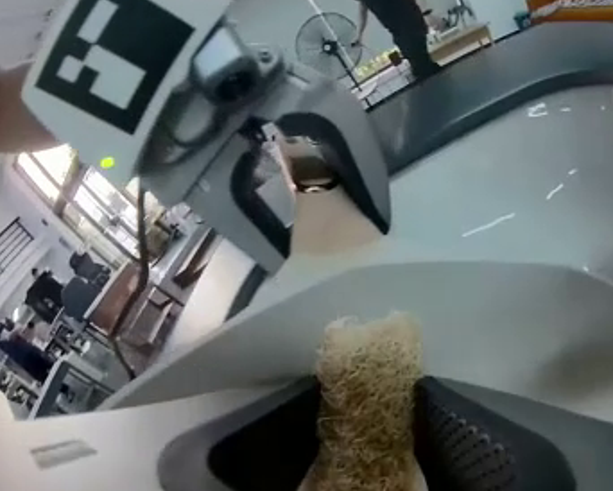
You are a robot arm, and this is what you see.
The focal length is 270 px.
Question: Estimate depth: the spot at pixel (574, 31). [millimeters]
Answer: 136 millimeters

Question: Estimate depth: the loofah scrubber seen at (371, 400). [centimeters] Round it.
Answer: 9 centimeters

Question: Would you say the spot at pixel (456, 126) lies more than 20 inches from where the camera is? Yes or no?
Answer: No

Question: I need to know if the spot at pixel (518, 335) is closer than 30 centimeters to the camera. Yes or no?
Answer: Yes

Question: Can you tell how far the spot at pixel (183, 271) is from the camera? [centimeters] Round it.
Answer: 349 centimeters

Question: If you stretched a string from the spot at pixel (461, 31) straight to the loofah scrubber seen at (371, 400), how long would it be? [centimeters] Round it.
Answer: 357 centimeters

